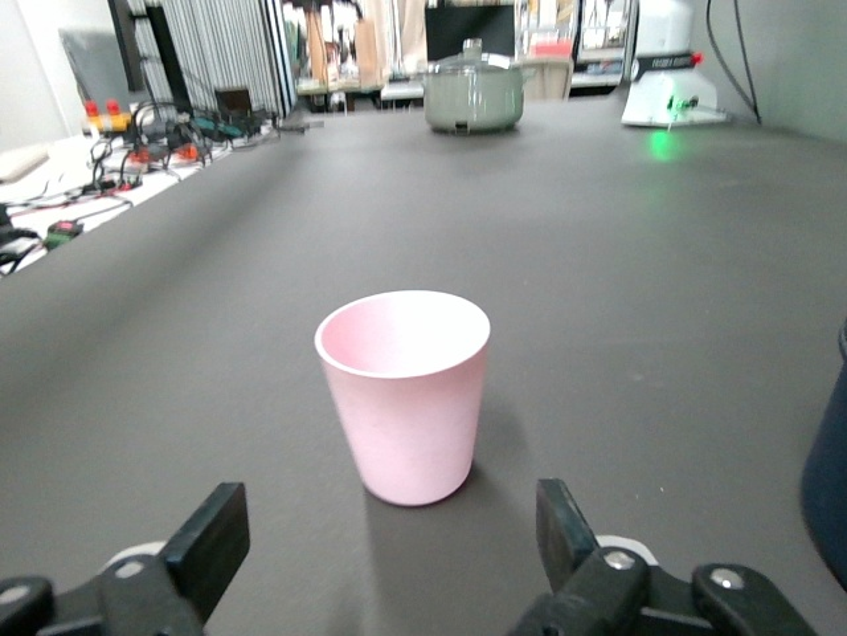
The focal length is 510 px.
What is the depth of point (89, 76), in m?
2.252
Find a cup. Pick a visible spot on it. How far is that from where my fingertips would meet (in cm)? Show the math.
Where the fingertips would meet: at (395, 517), depth: about 16.4 cm
Cup: at (404, 394), depth: about 19.7 cm
Ahead = object depth - fingertip depth = 19.7 - 16.4 = 3.3 cm
Right of the fingertips: about 0.1 cm
Down from the fingertips: about -3.5 cm
Total distance = sqrt(ahead^2 + right^2 + down^2) = sqrt(3.3^2 + 0.1^2 + (-3.5)^2) = 4.8 cm
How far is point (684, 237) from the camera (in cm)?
52.6
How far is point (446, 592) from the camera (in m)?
0.201
